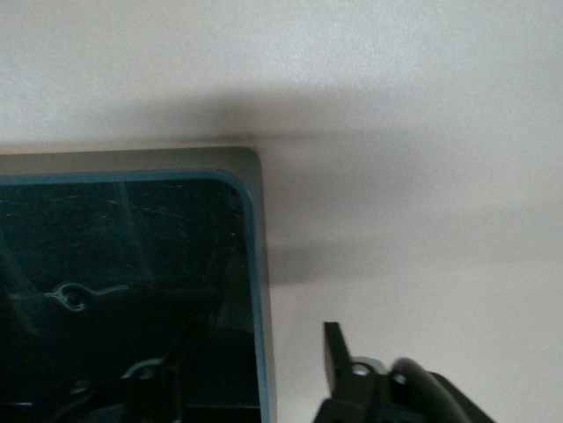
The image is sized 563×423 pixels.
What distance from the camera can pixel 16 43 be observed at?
0.197 metres

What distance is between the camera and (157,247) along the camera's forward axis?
9.32 inches

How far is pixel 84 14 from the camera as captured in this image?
190 millimetres

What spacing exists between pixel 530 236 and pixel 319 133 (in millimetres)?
155

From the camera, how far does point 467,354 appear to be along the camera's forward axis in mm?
257

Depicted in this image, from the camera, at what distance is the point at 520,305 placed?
0.240 m

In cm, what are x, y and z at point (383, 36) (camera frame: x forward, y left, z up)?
(18.5, -5.5, 9.7)

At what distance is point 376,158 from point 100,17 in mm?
179

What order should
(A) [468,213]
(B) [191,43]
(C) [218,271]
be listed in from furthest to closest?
(C) [218,271] → (A) [468,213] → (B) [191,43]

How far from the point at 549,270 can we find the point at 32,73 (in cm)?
35.4

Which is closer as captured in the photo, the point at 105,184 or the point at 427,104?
the point at 427,104

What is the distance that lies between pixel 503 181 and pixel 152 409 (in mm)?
221

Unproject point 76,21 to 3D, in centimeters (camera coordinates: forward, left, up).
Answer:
(19.1, 11.8, 10.8)

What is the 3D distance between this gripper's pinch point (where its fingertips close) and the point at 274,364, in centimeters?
12.3

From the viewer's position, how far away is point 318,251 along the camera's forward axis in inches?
9.20

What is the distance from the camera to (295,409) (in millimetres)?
287

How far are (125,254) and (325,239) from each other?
0.142 metres

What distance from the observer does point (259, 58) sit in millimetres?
193

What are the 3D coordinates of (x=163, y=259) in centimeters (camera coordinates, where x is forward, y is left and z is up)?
(24.0, 8.5, -3.3)

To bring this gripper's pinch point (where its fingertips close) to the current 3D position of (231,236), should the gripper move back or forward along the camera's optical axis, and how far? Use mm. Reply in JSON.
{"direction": "forward", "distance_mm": 69}

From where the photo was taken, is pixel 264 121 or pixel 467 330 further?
pixel 467 330

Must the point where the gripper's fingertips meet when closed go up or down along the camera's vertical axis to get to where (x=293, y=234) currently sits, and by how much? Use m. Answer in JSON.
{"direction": "up", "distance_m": 0.045}

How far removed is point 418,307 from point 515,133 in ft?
0.428

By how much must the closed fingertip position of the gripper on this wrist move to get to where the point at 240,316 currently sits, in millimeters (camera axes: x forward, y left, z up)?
(92, 22, -18)

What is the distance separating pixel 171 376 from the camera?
119mm

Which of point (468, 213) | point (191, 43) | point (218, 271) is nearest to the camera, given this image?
point (191, 43)

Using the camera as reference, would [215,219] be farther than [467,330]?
No
